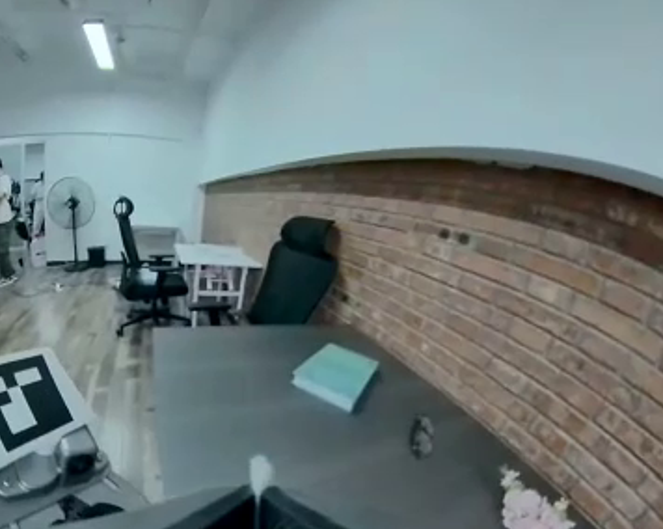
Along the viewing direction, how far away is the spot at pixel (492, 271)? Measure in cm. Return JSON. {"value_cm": 77.4}
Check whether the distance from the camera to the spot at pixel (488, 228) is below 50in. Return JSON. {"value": true}
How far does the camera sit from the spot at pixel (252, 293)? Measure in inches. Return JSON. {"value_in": 82.7}
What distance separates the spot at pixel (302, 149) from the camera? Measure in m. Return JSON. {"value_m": 1.447}
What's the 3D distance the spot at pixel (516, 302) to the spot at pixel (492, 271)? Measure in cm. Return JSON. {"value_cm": 11.0}
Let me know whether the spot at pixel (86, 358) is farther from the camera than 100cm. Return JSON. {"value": true}
